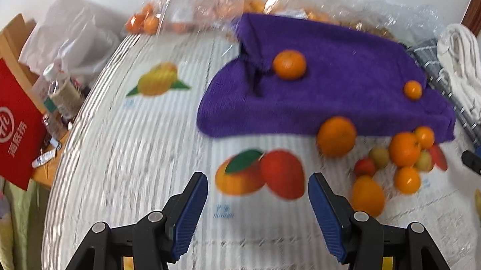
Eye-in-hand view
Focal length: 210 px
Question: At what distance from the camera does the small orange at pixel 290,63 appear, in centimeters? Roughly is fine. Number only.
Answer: 24

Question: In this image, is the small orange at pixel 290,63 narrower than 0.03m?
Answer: No

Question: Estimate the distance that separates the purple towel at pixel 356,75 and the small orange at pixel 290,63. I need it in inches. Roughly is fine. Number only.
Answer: 5

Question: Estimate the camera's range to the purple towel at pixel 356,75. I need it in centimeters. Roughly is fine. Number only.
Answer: 29

